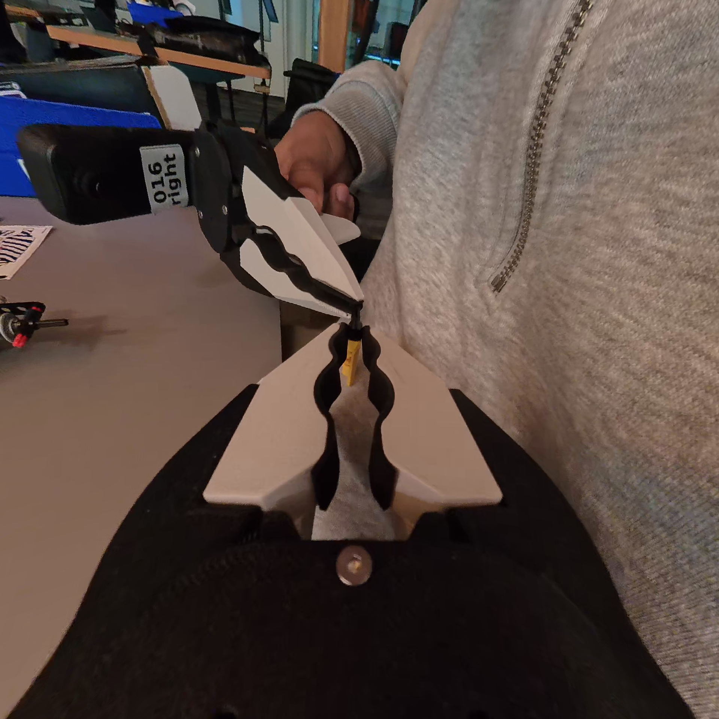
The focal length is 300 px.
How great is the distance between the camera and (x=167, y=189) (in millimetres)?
201

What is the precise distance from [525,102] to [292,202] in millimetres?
105

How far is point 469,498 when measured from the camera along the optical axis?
2.54 inches

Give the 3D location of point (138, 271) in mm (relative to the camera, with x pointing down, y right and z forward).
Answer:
(-90, -225, 308)

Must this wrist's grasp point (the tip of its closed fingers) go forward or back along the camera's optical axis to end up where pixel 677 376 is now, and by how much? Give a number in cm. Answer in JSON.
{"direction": "back", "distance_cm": 8.8}

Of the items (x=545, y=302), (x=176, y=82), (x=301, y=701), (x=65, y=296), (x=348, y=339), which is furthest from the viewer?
(x=176, y=82)

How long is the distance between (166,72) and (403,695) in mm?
561

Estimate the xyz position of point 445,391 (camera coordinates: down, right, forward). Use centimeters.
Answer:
(1.0, 2.7, 9.4)

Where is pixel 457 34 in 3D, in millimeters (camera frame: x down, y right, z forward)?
(-154, 47, 143)

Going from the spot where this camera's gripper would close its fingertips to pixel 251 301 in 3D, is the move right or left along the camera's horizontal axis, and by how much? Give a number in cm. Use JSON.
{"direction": "left", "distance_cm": 10.8}

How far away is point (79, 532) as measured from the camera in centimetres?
15.2

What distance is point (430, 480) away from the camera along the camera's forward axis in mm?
68

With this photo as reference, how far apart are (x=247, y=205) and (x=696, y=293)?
0.645 ft

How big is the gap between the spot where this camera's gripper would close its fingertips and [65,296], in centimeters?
28.6

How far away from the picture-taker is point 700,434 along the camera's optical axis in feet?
0.207

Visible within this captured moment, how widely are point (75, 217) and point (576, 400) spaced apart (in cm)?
24.8

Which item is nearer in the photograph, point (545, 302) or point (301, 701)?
point (301, 701)

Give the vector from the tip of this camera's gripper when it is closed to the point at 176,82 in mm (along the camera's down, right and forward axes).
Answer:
(-330, -228, 223)

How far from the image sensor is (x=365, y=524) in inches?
6.39

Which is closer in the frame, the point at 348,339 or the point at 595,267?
the point at 595,267

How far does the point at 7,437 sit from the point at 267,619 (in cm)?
23.6

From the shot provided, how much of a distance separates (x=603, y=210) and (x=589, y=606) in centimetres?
8.7

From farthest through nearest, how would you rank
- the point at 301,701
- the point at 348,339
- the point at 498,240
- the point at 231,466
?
the point at 348,339, the point at 498,240, the point at 231,466, the point at 301,701

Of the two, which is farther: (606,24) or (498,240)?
(498,240)

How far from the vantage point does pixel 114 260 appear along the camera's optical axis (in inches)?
12.38

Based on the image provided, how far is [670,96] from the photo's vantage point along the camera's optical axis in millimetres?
64

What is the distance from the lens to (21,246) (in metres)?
0.304
